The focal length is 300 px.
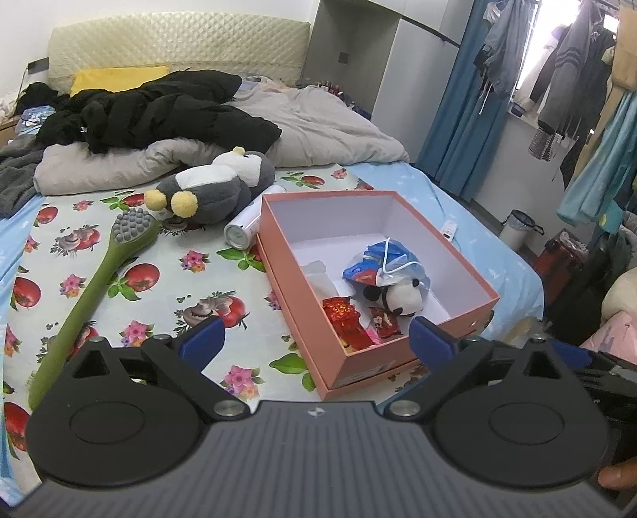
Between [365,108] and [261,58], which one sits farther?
[365,108]

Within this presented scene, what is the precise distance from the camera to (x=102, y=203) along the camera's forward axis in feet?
1.886

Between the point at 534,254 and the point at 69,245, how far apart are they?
8.658 ft

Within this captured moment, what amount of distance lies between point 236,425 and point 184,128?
2.601 ft

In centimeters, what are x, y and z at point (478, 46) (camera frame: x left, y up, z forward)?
(-131.9, 166.8, 174.3)

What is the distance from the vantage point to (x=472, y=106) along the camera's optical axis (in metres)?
1.976

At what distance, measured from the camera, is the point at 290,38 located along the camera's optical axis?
1716 millimetres

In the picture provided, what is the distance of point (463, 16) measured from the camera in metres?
1.633

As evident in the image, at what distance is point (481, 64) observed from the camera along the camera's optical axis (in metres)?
1.459

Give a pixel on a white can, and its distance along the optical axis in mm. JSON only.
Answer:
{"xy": [243, 227], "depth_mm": 548}

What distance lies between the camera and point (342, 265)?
0.598 m

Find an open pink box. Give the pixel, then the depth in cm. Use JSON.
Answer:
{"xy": [374, 361], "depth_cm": 34.1}

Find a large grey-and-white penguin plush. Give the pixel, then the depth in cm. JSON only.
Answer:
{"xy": [215, 187], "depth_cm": 54.5}

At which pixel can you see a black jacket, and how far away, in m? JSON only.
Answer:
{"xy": [151, 112], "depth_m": 0.671}

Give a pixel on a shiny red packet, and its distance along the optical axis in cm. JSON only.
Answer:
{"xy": [342, 315], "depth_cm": 45.2}

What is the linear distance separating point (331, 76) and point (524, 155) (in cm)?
166.0

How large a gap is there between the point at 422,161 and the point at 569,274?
1.699m

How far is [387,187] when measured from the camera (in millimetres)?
931

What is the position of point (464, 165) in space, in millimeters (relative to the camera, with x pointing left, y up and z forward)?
(-1225, 716, 2211)

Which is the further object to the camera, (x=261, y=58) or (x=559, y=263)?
(x=261, y=58)

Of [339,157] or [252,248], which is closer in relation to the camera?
[252,248]

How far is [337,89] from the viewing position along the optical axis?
2053 millimetres

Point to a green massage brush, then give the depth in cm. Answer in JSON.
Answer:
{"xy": [92, 287], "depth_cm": 38.9}
